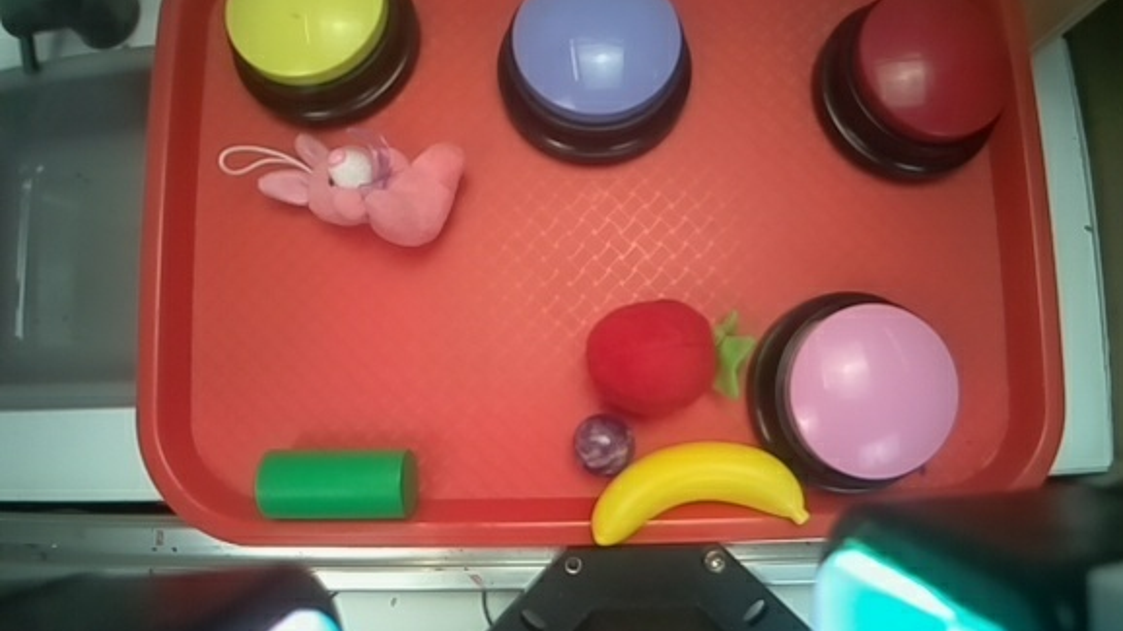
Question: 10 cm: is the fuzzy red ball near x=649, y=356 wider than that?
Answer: no

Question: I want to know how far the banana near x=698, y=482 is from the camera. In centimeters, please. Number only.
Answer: 26.4

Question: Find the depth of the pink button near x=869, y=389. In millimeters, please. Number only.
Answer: 252

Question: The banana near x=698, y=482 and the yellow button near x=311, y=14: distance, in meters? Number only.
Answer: 0.257

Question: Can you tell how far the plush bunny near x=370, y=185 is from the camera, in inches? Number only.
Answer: 10.4

